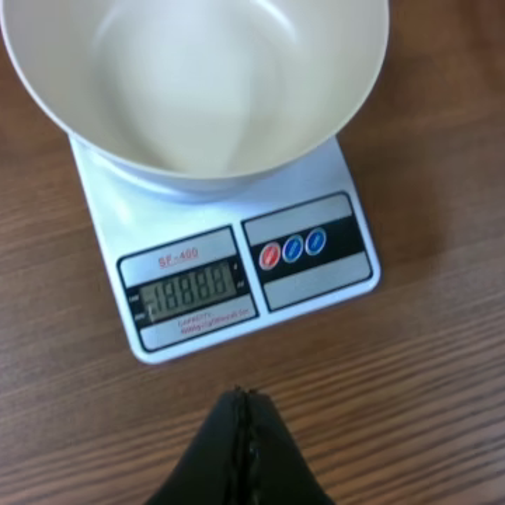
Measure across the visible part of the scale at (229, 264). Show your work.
True size: about 15.0 cm
Opposite edges: (103, 255), (350, 180)
Apparent size = sqrt((350 - 103)^2 + (255 - 180)^2) = 258 px
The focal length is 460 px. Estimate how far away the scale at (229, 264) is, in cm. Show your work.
Depth = focal length * true size / apparent size = 460 * 15.0 / 258 = 26.7 cm
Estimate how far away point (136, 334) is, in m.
0.249
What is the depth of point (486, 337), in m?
0.289
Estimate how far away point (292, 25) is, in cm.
25.5
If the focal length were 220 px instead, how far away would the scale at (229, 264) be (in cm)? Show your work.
Depth = focal length * true size / apparent size = 220 * 15.0 / 258 = 12.8 cm
